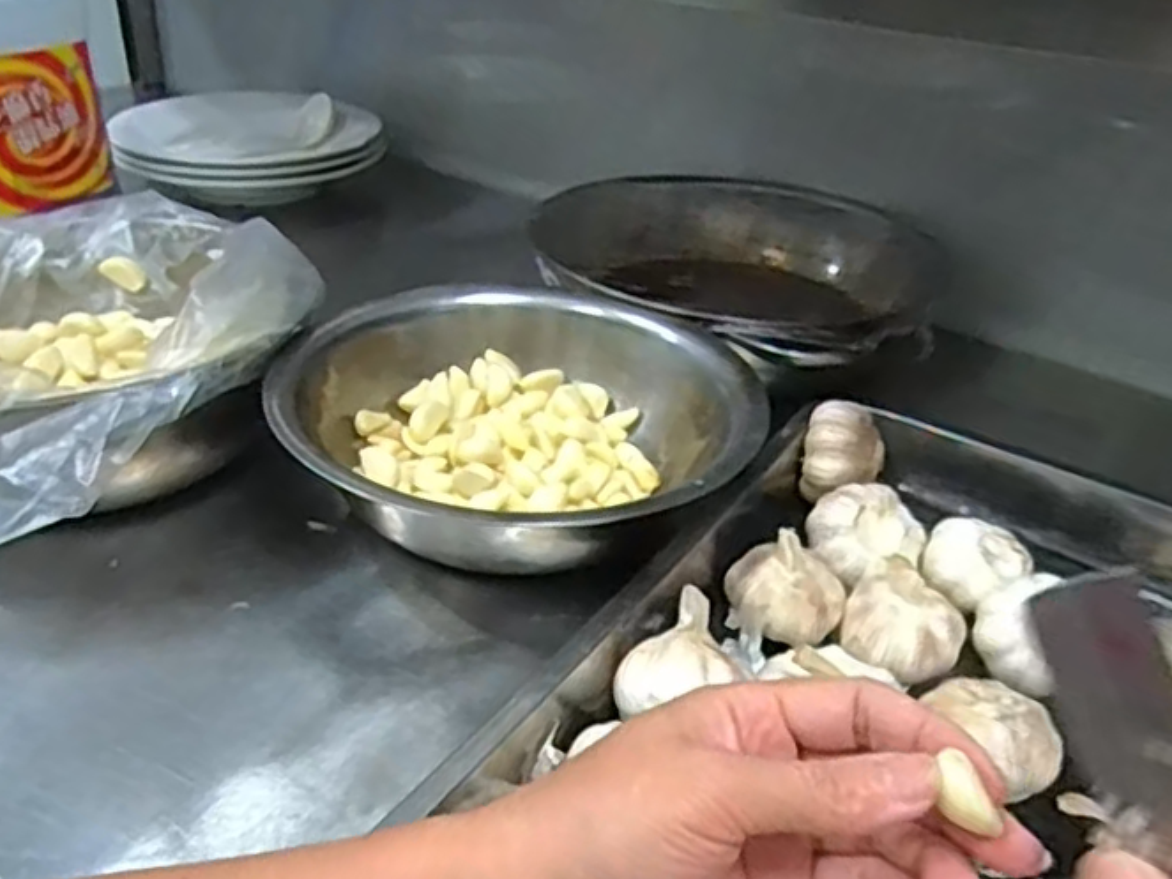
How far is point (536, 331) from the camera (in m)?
0.539
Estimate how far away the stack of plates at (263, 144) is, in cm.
113.1
